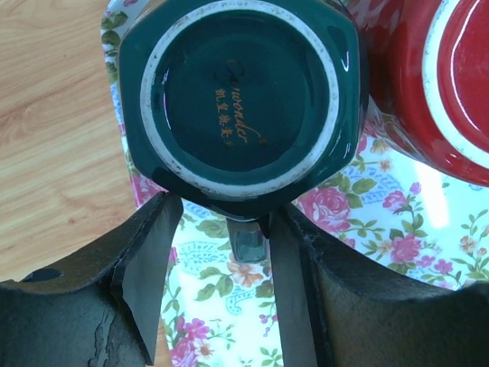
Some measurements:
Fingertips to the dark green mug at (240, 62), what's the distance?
61 mm.

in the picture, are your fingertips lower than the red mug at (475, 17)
Yes.

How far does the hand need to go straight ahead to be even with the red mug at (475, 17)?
15 mm.

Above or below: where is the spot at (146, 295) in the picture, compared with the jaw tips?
Below.

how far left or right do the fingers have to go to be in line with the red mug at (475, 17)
Right: 70 mm.

